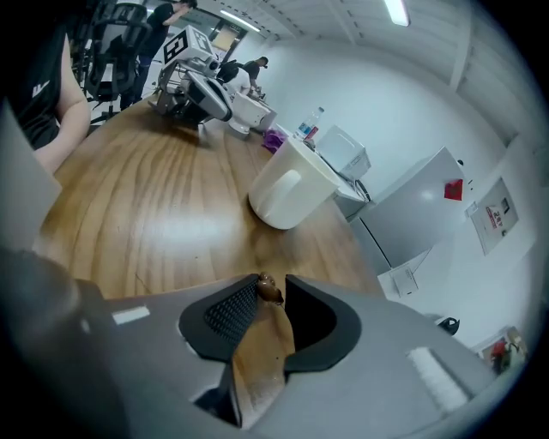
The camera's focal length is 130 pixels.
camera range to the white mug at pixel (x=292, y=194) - 122 mm
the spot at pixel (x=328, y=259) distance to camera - 203 mm
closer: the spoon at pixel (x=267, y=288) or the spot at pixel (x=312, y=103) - The spoon at pixel (x=267, y=288)
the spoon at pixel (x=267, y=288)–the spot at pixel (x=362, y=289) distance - 229 mm
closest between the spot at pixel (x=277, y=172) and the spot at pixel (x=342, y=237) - The spot at pixel (x=277, y=172)
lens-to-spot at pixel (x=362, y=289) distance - 211 mm
